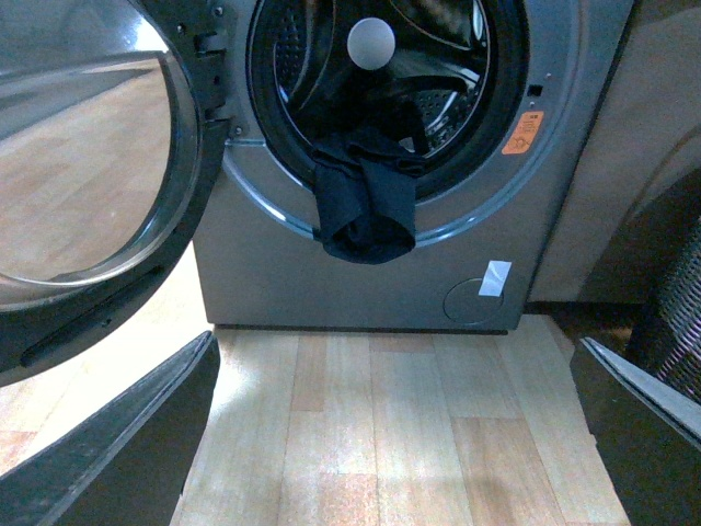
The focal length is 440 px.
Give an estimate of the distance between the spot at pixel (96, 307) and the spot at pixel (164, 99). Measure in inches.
Around 9.6 in, point to point.
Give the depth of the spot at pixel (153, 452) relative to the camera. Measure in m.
The camera is 0.075 m from the spot at pixel (153, 452).
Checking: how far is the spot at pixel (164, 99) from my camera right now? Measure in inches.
I'd estimate 19.4 in.
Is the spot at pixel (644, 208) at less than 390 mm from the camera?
No
